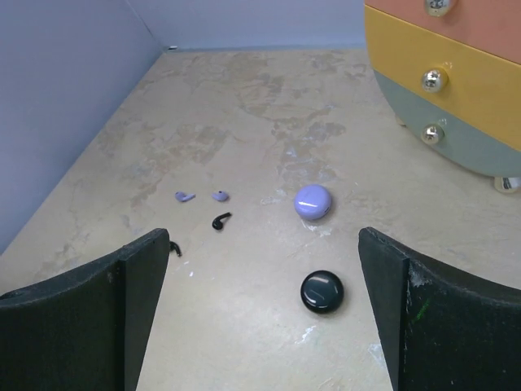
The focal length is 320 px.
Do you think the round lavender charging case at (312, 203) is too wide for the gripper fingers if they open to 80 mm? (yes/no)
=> No
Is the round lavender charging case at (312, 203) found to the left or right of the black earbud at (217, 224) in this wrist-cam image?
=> right
